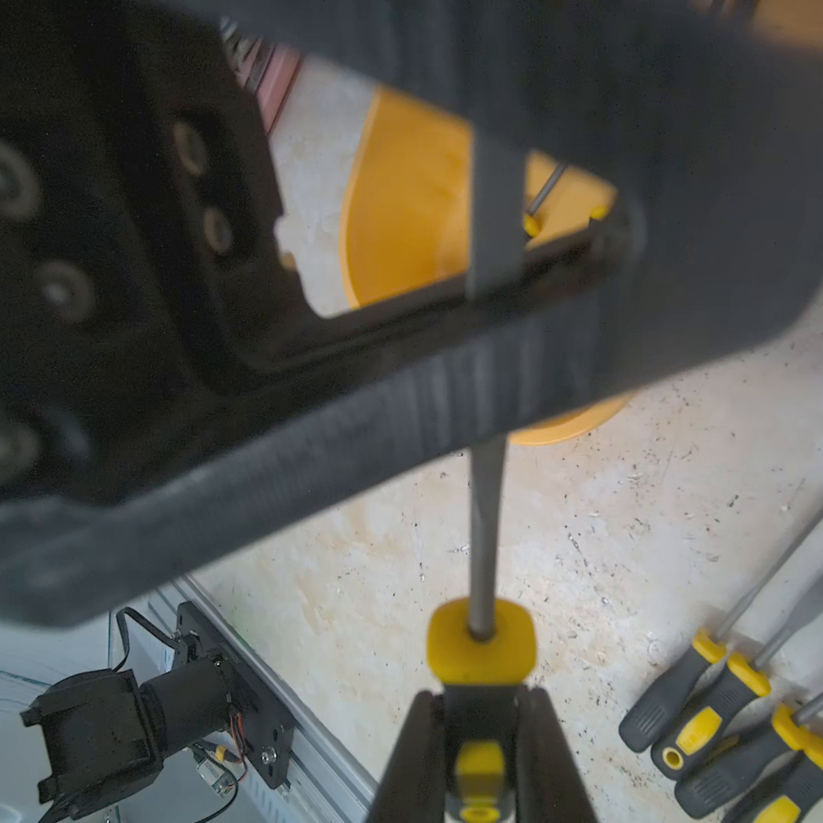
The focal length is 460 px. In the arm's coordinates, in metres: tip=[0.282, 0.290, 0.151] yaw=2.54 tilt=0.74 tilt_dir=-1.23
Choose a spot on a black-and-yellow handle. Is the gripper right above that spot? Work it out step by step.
Black-and-yellow handle: at (683, 747)
Going straight down, the gripper lands at: (666, 538)
Offset right in the image ≈ 0.013 m
Offset up in the image ≈ -0.079 m
Image right, in the arm's axes = (cos(yaw), sin(yaw)) = (cos(2.54), sin(2.54)) = (-0.824, 0.566)
Image up, in the arm's axes = (-sin(yaw), cos(yaw)) = (-0.566, -0.824)
Move = offset right * image right + offset up * image up = 0.013 * (-0.824, 0.566) + (-0.079) * (-0.566, -0.824) = (0.034, 0.072) m
Target = tip + move = (0.282, 0.290) + (0.034, 0.072) = (0.316, 0.362) m
Distance to move = sqrt(0.034^2 + 0.072^2) = 0.080 m
Lined up (within 0.02 m)? 0.080 >= 0.02, so no
